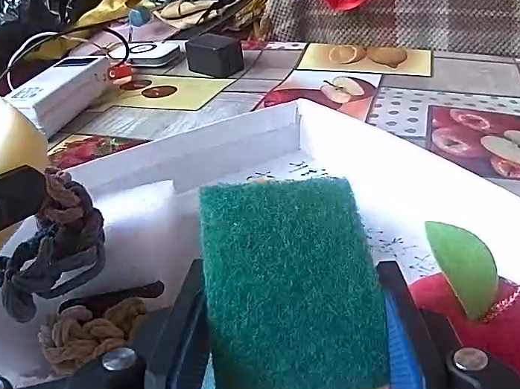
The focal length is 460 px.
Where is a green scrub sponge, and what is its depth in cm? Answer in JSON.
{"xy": [293, 295], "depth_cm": 10.1}
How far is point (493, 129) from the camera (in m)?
0.37
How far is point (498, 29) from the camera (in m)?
0.62
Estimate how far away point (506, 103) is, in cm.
42.7
